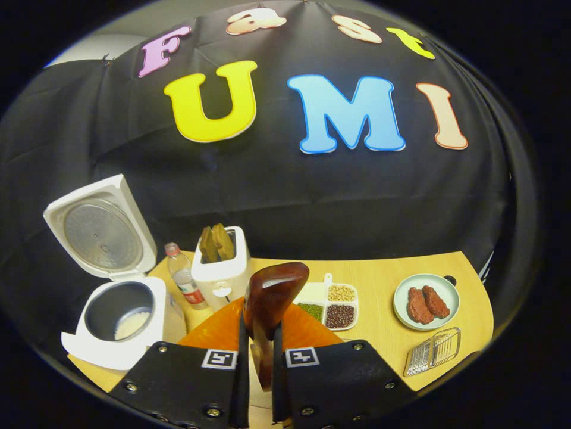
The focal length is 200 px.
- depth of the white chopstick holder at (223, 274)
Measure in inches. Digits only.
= 13.3
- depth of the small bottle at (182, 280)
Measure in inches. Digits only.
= 13.7
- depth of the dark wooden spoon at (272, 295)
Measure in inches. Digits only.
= 3.2
